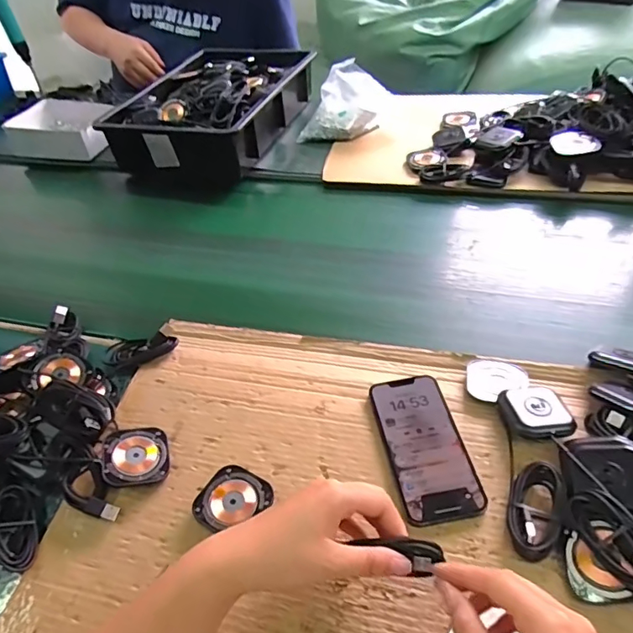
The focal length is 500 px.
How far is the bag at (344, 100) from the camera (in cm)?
94.3
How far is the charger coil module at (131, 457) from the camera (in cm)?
47.5
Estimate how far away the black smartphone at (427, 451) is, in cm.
46.7
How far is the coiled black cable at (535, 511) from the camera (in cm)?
41.1
